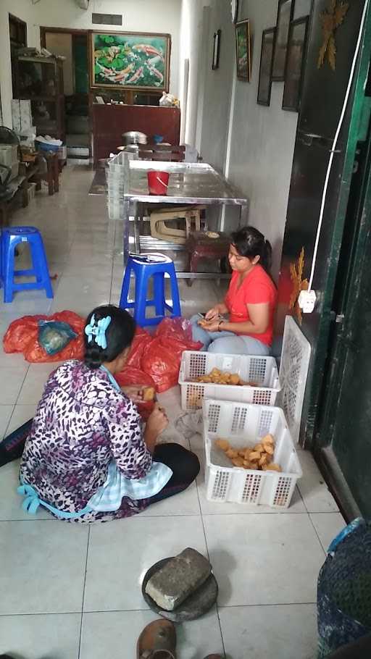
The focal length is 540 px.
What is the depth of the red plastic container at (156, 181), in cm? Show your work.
Edges: (158, 171), (158, 195)
True span ≈ 17.6 cm
Span in the image = 195 - 171 = 24 px
Distance = focal length × true span / span in the image = 540 × 17.6 / 24 = 396.0 cm
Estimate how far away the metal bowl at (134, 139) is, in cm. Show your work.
Edges: (123, 138), (147, 138)
True span ≈ 37.4 cm
Span in the image = 147 - 123 = 24 px
Distance = focal length × true span / span in the image = 540 × 37.4 / 24 = 841.5 cm
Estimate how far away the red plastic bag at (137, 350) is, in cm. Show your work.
Edges: (145, 327), (133, 368)
True span ≈ 21.9 cm
Span in the image = √((145 - 133)² + (368 - 327)²) = 43 px
Distance = focal length × true span / span in the image = 540 × 21.9 / 43 = 275.0 cm
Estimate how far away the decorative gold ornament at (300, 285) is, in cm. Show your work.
Edges: (301, 248), (300, 321)
True span ≈ 31.0 cm
Span in the image = √((301 - 300)² + (321 - 248)²) = 73 px
Distance = focal length × true span / span in the image = 540 × 31.0 / 73 = 229.3 cm
